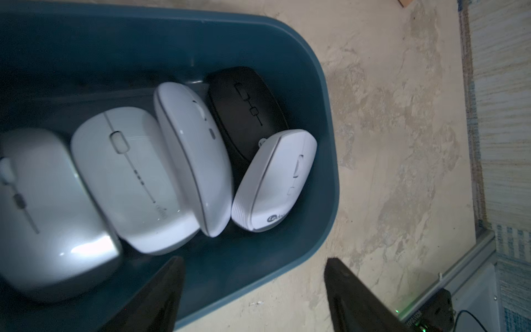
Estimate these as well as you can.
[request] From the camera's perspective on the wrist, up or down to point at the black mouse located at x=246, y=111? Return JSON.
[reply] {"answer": "up"}
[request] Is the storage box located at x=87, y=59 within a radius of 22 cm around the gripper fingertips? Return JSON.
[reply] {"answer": true}
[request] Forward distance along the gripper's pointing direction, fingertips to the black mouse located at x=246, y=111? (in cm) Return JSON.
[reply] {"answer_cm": 9.4}
